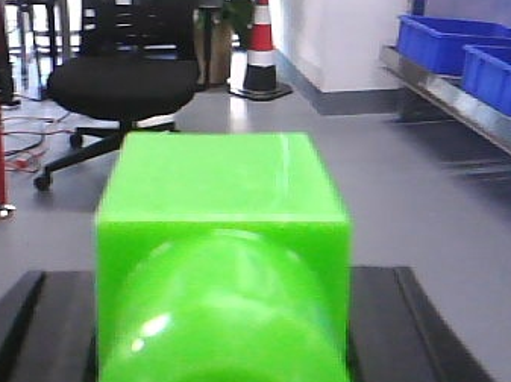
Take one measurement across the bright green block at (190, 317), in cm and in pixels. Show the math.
Physical span ≈ 2.9 cm
Edge pixels: (99, 317), (346, 317)
Apparent span = 346 − 99 = 247 px
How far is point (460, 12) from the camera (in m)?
3.140
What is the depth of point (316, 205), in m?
0.092
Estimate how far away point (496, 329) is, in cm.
184.4
